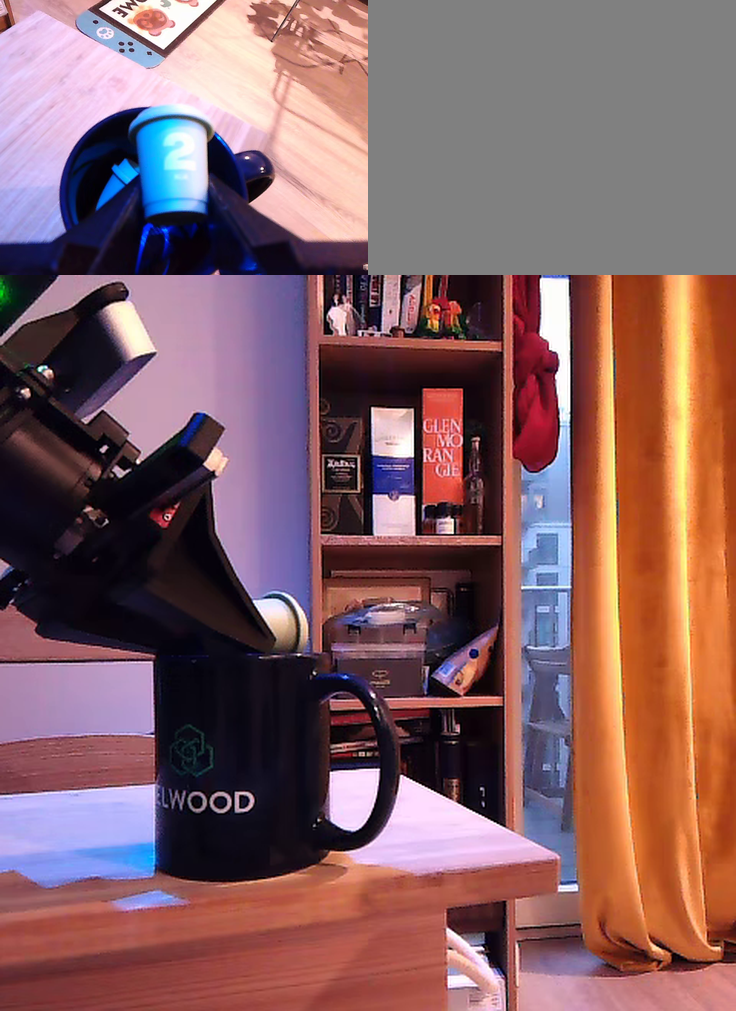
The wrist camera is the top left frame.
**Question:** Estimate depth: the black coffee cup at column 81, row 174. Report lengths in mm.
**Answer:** Depth: 143 mm.

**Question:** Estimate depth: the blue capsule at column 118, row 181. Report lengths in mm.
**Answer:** Depth: 166 mm.

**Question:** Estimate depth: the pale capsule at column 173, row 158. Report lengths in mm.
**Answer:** Depth: 110 mm.

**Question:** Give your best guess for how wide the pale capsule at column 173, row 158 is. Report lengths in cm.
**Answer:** It measures about 2.7 cm.

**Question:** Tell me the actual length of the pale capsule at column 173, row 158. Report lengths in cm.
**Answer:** About 4.4 cm.

